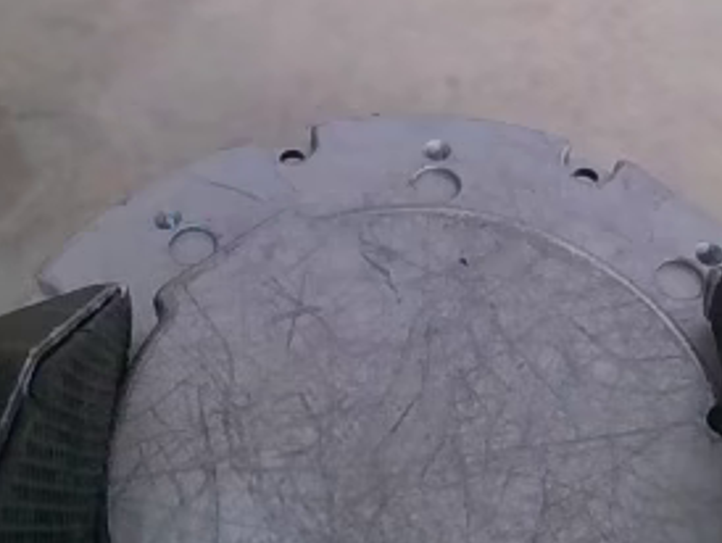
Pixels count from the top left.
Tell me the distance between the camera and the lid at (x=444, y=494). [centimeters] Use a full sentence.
The camera is separated from the lid at (x=444, y=494) by 9.0 cm.
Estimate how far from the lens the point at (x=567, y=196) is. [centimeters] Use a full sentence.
From the lens, the point at (x=567, y=196) is about 11.3 cm away.
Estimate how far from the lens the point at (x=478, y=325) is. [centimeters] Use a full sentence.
The camera sees the point at (x=478, y=325) at a depth of 10.0 cm.
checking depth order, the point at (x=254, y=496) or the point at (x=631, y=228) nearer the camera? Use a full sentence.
Looking at the point at (x=254, y=496) and the point at (x=631, y=228), the camera sits closer to the point at (x=254, y=496).
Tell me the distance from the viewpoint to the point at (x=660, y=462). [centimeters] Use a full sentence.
The point at (x=660, y=462) lies at roughly 9.2 cm from the camera.
